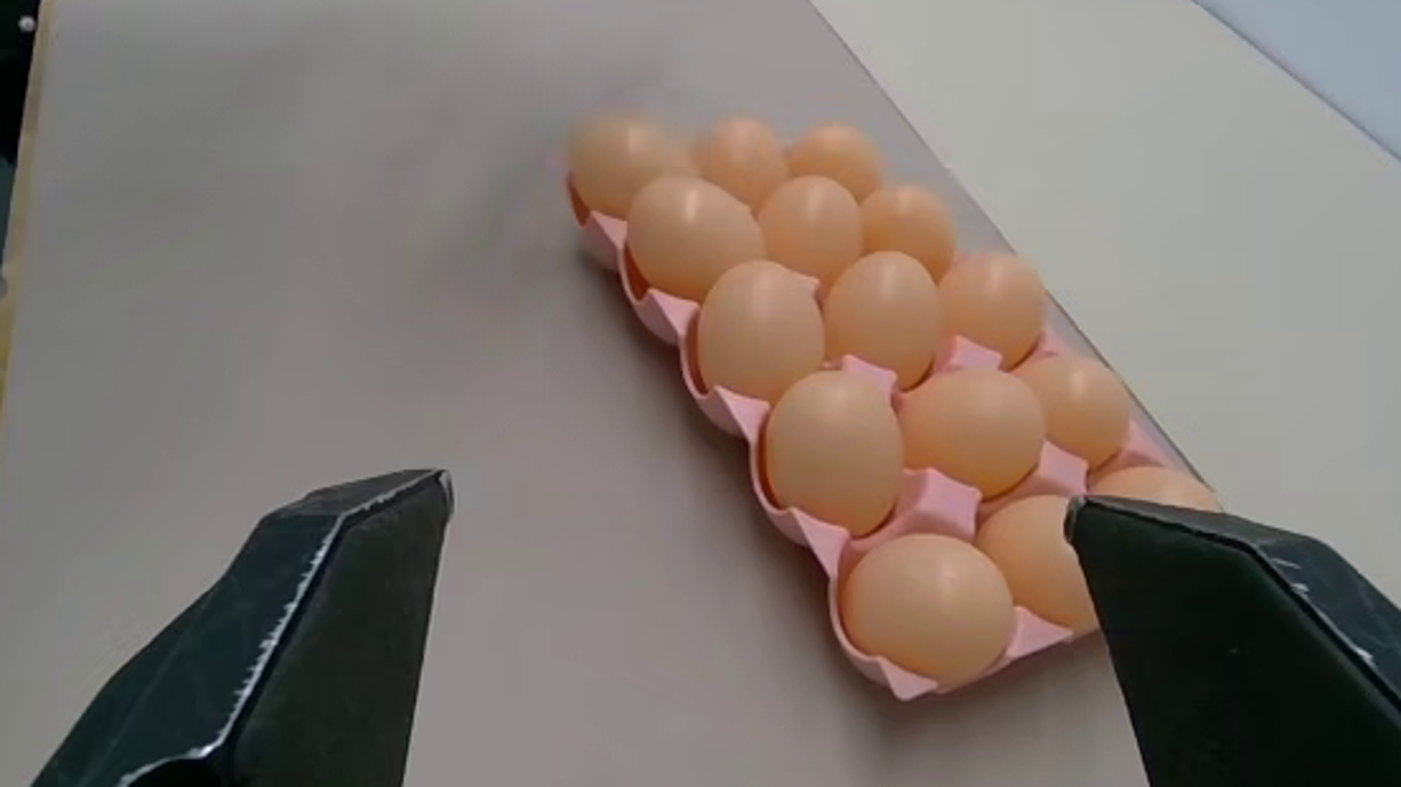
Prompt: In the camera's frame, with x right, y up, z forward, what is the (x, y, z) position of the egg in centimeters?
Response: (5.6, -3.8, 24.5)

